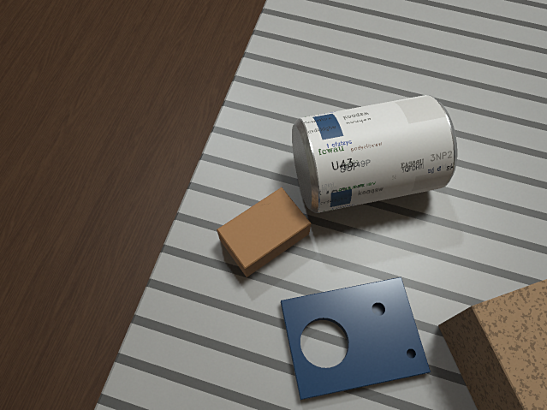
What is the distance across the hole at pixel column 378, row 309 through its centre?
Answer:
0.01 m
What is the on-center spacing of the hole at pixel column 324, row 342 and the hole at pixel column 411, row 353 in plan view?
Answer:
0.06 m
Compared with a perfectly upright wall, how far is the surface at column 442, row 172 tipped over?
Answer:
24 deg
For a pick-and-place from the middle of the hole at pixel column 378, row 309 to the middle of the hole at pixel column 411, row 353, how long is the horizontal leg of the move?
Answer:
0.04 m
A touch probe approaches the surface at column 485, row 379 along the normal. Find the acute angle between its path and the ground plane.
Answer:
0 deg
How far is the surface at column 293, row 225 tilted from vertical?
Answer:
90 deg
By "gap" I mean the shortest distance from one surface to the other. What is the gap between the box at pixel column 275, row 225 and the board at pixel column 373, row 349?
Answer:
0.03 m
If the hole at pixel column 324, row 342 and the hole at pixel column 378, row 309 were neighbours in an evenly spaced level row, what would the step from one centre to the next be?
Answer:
0.05 m
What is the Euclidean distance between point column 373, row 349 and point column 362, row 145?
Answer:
0.15 m
